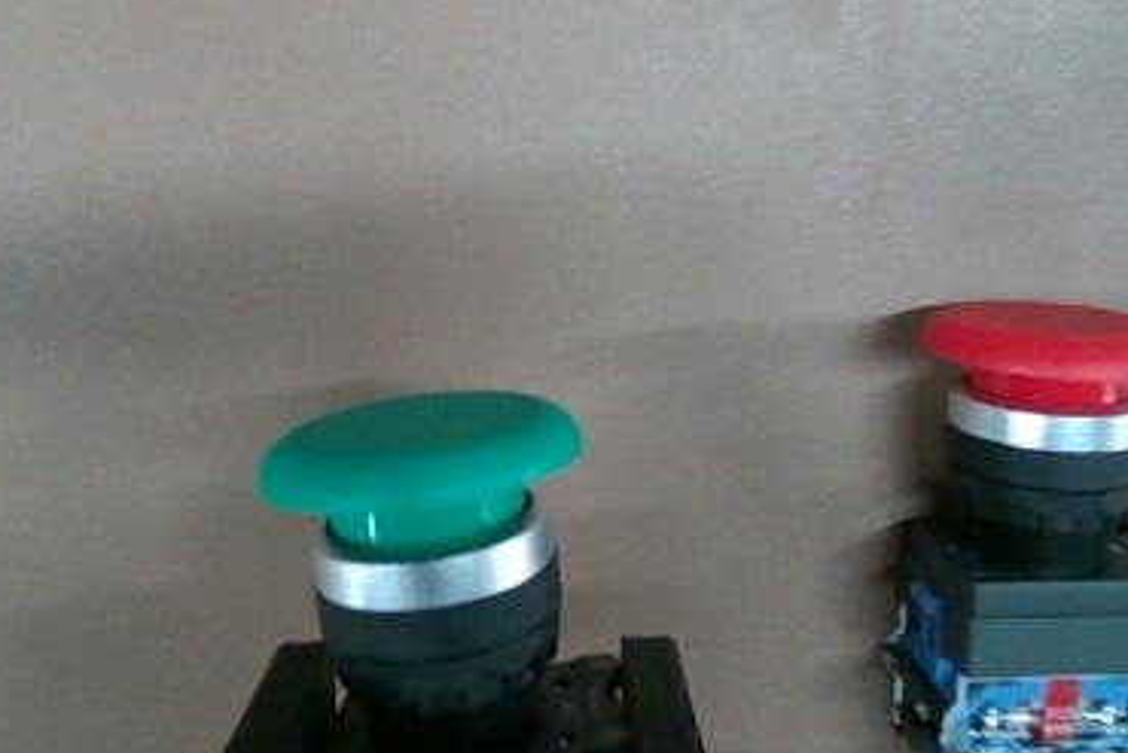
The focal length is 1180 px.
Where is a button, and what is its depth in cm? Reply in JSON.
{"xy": [416, 471], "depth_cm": 13.0}
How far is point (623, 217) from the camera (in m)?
0.197
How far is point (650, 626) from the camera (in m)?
0.205
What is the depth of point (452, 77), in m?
0.194
